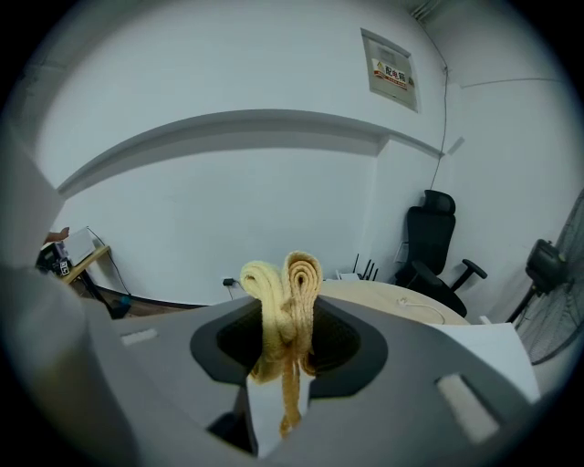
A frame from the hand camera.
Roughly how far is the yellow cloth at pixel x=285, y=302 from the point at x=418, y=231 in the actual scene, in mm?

That's roughly 1209mm.

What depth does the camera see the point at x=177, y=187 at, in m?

Estimated at 0.717m.

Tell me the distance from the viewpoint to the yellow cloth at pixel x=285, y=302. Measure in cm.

Its depth is about 8.4cm.

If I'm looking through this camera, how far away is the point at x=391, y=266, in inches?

About 42.5in from the camera.

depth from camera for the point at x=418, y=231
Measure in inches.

The camera is 32.5in from the point at x=418, y=231.

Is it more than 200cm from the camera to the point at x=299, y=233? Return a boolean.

False

